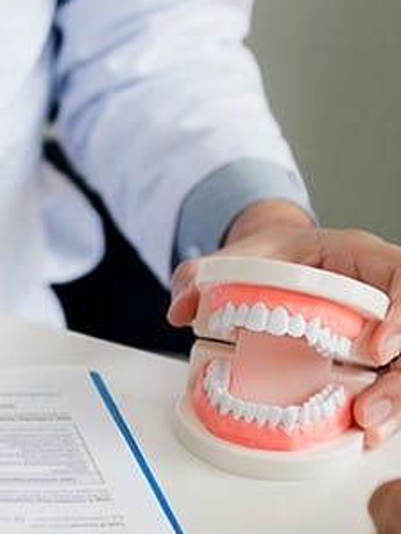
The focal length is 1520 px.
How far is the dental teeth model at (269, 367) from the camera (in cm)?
69.8
